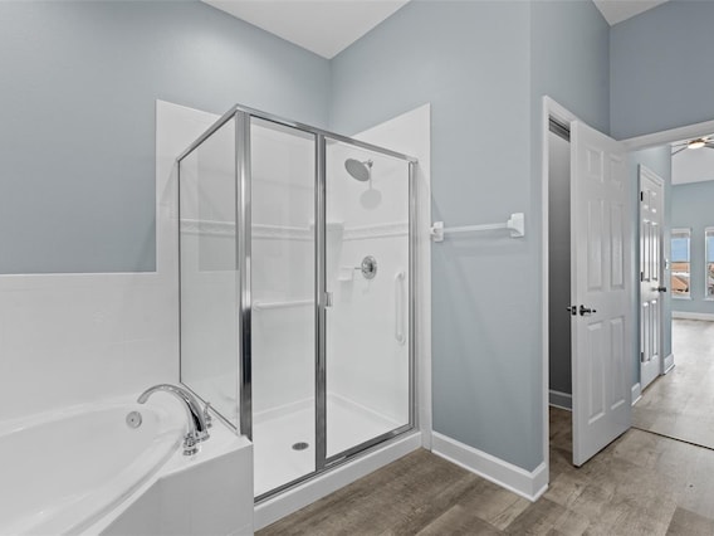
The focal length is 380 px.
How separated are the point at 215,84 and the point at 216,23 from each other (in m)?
0.44

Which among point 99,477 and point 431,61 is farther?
point 431,61

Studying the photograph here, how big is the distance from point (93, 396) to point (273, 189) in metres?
1.51

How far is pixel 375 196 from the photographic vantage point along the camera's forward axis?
2546 mm

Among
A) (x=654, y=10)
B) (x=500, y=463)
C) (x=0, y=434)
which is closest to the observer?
(x=0, y=434)

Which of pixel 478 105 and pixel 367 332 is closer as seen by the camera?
pixel 478 105

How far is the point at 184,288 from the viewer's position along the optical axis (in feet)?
7.96

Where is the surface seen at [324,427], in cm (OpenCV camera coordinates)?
(-18, 89, 215)

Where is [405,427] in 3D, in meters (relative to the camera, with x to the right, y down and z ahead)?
(0.32, 1.05, 2.51)

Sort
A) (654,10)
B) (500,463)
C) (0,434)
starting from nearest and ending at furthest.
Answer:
(0,434)
(500,463)
(654,10)

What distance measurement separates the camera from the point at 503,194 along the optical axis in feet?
6.88

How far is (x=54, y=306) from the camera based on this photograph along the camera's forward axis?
6.78ft

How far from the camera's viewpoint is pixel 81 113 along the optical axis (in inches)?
85.3

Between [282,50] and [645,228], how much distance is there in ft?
11.9

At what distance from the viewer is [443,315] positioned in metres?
2.42

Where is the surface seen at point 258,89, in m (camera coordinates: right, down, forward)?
(-0.74, -1.34, 2.91)

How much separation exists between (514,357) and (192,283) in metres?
1.90

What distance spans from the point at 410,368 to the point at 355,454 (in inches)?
25.9

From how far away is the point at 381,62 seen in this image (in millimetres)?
2879

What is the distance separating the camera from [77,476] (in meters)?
1.85

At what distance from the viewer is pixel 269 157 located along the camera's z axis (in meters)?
2.02

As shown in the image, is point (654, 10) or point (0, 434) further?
point (654, 10)

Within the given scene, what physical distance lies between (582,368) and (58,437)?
9.21 feet
